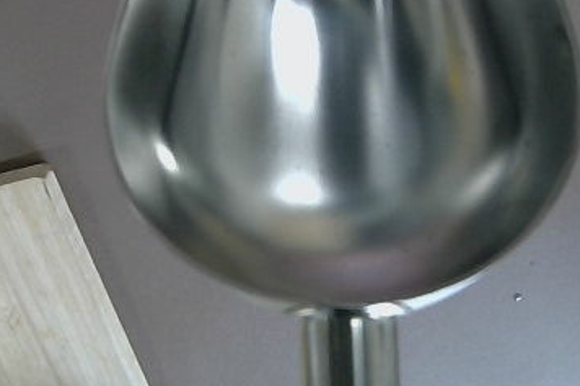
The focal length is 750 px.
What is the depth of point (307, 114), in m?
0.122
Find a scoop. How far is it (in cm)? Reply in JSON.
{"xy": [344, 88], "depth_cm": 12.2}
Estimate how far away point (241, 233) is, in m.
0.126
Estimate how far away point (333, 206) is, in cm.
12.1
